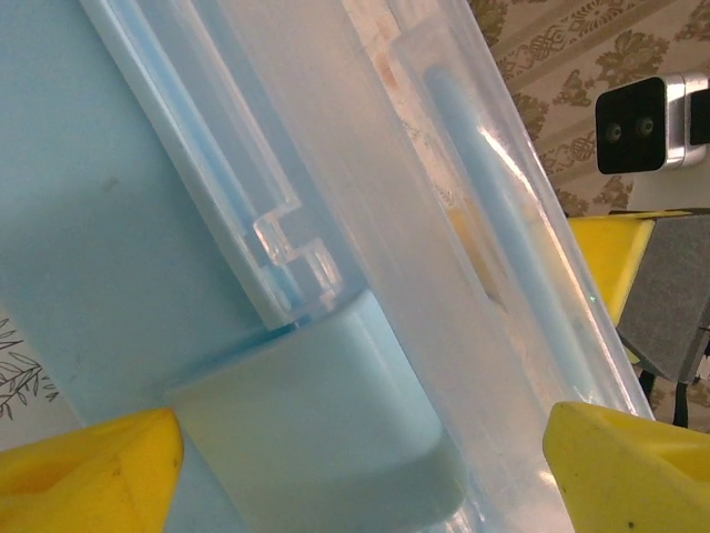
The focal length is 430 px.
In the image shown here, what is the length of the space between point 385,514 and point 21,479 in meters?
0.073

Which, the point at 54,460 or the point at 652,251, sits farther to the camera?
the point at 652,251

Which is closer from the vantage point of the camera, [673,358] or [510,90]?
[673,358]

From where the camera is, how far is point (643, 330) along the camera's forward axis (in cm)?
14.6

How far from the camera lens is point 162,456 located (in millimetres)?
85

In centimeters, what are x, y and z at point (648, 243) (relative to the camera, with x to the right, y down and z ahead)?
(9.6, -0.8, 14.1)

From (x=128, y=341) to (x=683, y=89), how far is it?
231mm

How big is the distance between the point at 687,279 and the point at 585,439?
10.0 cm

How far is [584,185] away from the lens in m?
0.570

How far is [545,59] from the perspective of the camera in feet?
1.821

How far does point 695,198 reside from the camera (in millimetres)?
189

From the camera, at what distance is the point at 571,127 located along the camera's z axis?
1.836 ft

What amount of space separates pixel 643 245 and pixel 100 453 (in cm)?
15.9

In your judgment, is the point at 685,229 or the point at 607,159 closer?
the point at 685,229

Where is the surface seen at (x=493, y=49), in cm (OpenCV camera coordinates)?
(18.5, -29.9, 59.0)

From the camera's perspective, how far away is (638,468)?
0.212ft

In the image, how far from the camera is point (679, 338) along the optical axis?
14.8 cm

